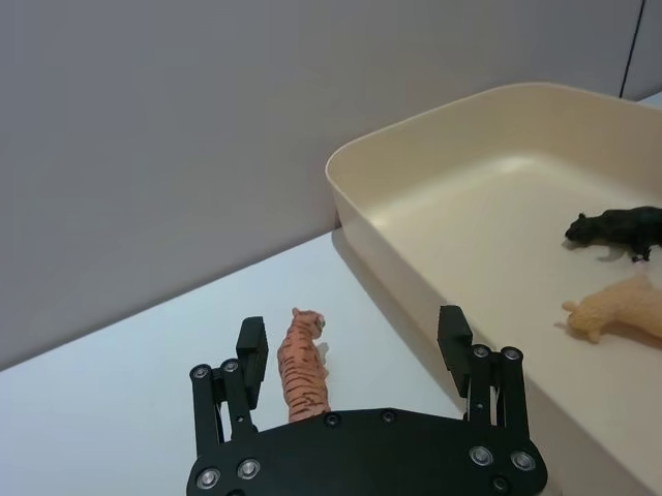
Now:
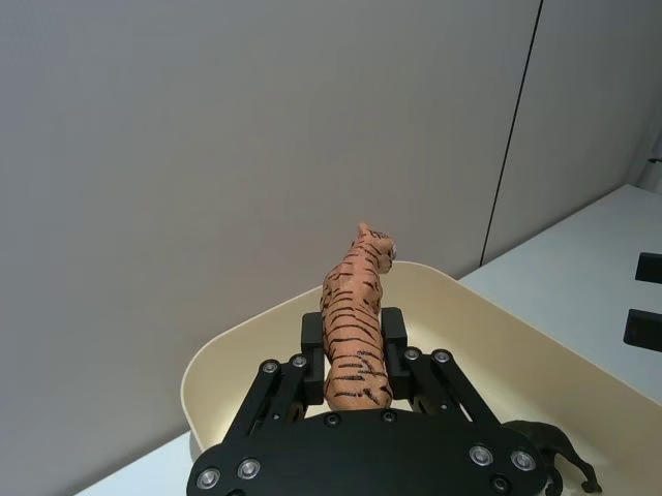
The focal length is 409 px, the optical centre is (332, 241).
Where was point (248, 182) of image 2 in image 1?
out of view
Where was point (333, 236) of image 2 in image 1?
[442, 57]
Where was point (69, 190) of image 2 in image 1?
out of view
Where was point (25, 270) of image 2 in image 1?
[211, 59]
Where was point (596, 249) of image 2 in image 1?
out of view
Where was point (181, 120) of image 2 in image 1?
out of view
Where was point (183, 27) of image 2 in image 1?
out of view
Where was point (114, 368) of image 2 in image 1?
[271, 160]
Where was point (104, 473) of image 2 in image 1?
[269, 256]
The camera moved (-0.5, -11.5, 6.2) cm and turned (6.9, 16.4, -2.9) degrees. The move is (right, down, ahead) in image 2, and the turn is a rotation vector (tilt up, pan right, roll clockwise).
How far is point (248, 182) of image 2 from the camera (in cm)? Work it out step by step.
Match in image 1: out of view, so can't triangulate
Depth ≈ 26.2 cm
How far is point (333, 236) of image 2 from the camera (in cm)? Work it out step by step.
Match in image 1: (442, 57)
Lens distortion: small
With the camera's turn undone = (442, 57) rotated by (-6.9, -16.4, 2.9) degrees = (327, 121)
Shift in y = 121 − 236 = -115 px
Pixels from centre = 121 − 241 = -120 px
Depth = (focal length × move down − pixels from centre × move ahead) ÷ shift = (409 × (-11.5) − (-120) × 6.2) ÷ (-115) = (-4703.5 − (-744)) ÷ (-115) = -3959.5 ÷ (-115) = 34.4 cm
